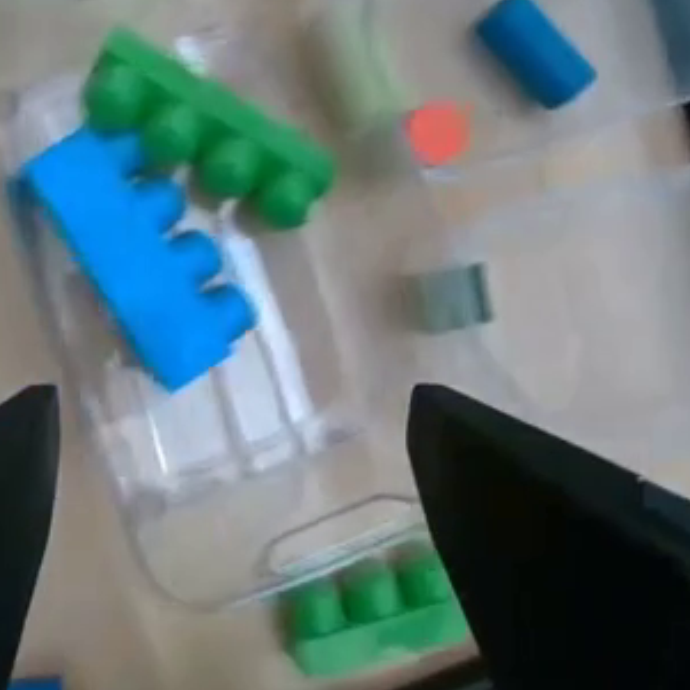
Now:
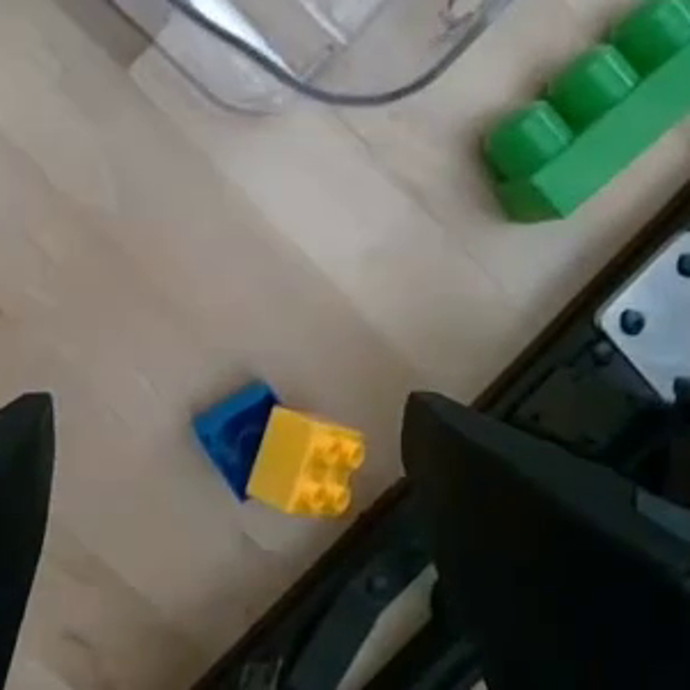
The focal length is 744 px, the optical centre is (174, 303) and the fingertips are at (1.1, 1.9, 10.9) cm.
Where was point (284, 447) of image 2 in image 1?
out of view
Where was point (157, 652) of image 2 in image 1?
out of view
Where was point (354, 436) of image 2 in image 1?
out of view
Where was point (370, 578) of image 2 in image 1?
out of view
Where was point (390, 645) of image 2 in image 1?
out of view
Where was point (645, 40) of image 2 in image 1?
[414, 585]
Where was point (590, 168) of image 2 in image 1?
[339, 656]
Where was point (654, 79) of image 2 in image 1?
[404, 617]
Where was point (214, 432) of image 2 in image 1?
out of view
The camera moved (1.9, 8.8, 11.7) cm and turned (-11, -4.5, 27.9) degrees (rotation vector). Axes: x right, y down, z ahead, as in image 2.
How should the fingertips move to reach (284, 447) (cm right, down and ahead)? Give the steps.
Same point in image 1: out of view, so can't triangulate
Depth by eye ≈ 25.4 cm
Right of the camera = (x − centre x) × depth / focal length = (284 − 174) × 25.4 / 744 = 3.8 cm
Down from the camera = (y − centre y) × depth / focal length = (447 − 303) × 25.4 / 744 = 4.9 cm
Offset = (right, down, depth) − fingertips = (3.8, 4.9, 25.4) − (1.1, 1.9, 10.9) = (2.7, 3.0, 14.5) cm
Between the fingers? no
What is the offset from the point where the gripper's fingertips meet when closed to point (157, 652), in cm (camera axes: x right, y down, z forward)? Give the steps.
Same point in image 1: out of view, so can't triangulate
Depth by eye ≈ 30.1 cm
Right of the camera = (x − centre x) × depth / focal length = (157 − 174) × 30.1 / 744 = -0.7 cm
Down from the camera = (y − centre y) × depth / focal length = (652 − 303) × 30.1 / 744 = 14.1 cm
Offset = (right, down, depth) − fingertips = (-0.7, 14.1, 30.1) − (1.1, 1.9, 10.9) = (-1.8, 12.2, 19.2) cm
Between the fingers? no
